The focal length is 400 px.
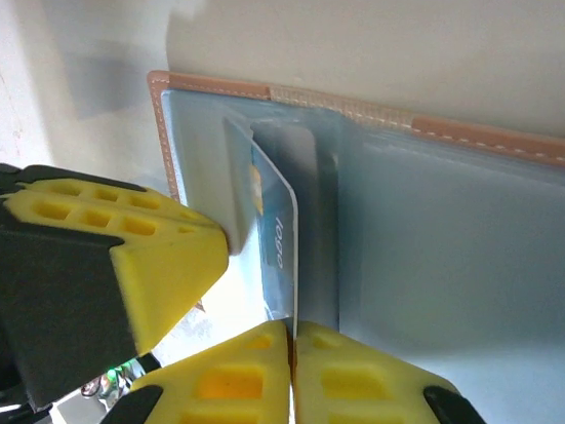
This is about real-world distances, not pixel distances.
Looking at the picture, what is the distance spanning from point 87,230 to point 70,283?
1.5 centimetres

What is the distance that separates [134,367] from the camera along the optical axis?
0.319m

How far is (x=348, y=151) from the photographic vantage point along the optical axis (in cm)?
9.4

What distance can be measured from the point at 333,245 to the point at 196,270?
0.150ft

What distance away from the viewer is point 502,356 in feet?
0.277

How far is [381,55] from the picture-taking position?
0.080 meters

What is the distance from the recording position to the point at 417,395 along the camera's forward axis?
6.1 cm

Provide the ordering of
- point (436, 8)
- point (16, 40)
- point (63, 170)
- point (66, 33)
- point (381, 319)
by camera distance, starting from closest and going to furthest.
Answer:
point (436, 8) < point (381, 319) < point (63, 170) < point (66, 33) < point (16, 40)

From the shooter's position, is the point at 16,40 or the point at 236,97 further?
the point at 16,40

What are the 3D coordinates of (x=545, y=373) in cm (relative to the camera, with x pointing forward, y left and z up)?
(7.9, -5.2, -3.2)

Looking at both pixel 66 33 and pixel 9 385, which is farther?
pixel 66 33

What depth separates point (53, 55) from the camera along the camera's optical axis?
0.711 ft

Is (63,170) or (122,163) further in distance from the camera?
(122,163)

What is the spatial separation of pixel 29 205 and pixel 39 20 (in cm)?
15.1

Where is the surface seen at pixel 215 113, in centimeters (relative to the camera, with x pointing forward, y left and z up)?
(12.0, 2.0, 3.0)

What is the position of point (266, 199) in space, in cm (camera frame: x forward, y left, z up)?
(10.7, 0.4, 0.3)

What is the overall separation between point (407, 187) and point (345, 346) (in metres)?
0.035

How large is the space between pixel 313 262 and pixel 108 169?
0.161 m

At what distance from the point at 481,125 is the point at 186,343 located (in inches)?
8.41

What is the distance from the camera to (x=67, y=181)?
0.137 m

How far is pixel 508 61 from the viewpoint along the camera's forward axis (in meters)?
0.064

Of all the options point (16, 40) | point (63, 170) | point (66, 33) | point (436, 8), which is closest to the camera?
point (436, 8)

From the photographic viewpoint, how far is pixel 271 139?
0.349 feet
